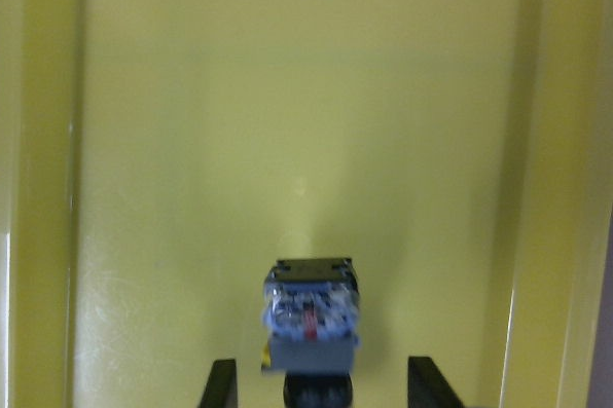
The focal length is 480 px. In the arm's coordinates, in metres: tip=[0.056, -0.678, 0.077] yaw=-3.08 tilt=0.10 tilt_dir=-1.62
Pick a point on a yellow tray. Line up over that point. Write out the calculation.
Yellow tray: pixel (200, 123)
Where the gripper would land: (319, 374)
Error right in the picture ≈ -0.049 m
Error up in the picture ≈ 0.098 m
Picture right, in the arm's axes = (cos(yaw), sin(yaw)) = (cos(-3.08), sin(-3.08)) = (-0.998, -0.062)
Picture up, in the arm's axes = (-sin(yaw), cos(yaw)) = (0.062, -0.998)
Move = error right · picture right + error up · picture up = -0.049 · (-0.998, -0.062) + 0.098 · (0.062, -0.998) = (0.055, -0.095) m
Target = tip + move = (0.056, -0.678) + (0.055, -0.095) = (0.111, -0.773) m
Distance to move = √(0.055² + (-0.095)²) = 0.110 m
Lined up before the move (within 0.02 m)? 0.110 ≥ 0.02, so no
